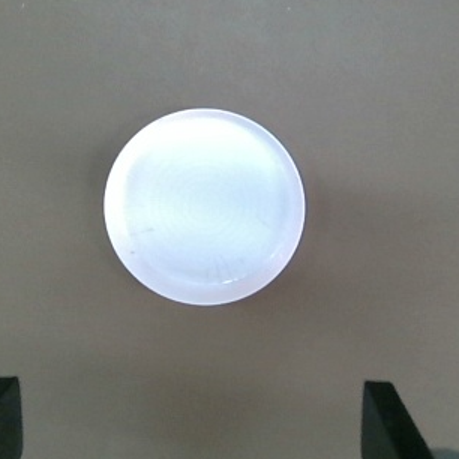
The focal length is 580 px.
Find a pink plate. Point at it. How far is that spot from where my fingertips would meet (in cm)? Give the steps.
Where the fingertips would meet: pixel (198, 395), depth ≈ 16.4 cm
Pink plate: pixel (204, 204), depth ≈ 54.6 cm
Forward = object depth − fingertip depth = 54.6 − 16.4 = 38.2 cm
Right of the fingertips ≈ -1.9 cm
Down from the fingertips ≈ -4.0 cm
Straight-line distance = √(forward² + right² + down²) = √(38.2² + (-1.9)² + (-4.0)²) = 38.5 cm
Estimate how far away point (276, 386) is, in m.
0.58
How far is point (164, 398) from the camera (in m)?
0.58
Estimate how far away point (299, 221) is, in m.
0.54
